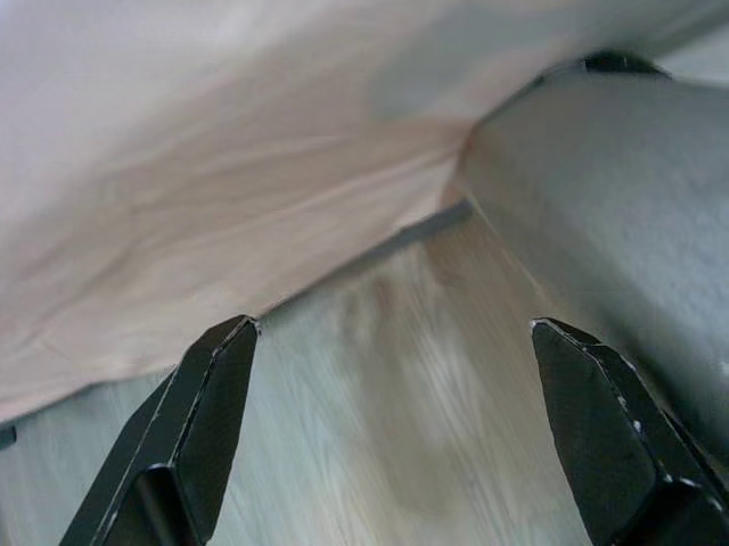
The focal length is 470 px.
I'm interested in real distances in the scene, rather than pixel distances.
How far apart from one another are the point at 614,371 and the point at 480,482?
1.390ft

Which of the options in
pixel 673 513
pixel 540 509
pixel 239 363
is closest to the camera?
pixel 673 513

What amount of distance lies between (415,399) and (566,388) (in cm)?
40.2

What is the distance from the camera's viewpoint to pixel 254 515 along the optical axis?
51.6cm

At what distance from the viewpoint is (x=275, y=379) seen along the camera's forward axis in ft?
1.741

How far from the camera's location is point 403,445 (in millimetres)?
480

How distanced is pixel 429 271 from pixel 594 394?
408 millimetres

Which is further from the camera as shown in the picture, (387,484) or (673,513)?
(387,484)

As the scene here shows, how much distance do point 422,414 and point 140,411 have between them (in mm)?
431

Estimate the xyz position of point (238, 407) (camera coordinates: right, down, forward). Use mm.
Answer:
(-26, 27, 93)

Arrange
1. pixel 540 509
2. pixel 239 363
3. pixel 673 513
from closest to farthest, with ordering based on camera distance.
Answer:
pixel 673 513 → pixel 239 363 → pixel 540 509

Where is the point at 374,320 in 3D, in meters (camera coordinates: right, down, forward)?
(0.006, 0.051, 0.502)

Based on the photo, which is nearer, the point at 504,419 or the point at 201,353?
the point at 201,353

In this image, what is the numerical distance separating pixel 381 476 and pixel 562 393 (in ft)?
1.419

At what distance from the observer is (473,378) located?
465mm

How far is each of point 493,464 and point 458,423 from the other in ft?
0.163

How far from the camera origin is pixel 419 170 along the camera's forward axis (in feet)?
0.764

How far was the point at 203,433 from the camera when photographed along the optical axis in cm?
7.5

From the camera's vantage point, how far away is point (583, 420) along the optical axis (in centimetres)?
8.5

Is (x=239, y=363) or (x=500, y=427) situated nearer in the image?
(x=239, y=363)

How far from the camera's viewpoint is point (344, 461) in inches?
19.61

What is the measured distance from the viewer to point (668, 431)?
0.070m

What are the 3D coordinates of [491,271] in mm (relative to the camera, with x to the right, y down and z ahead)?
(124, -1, 469)
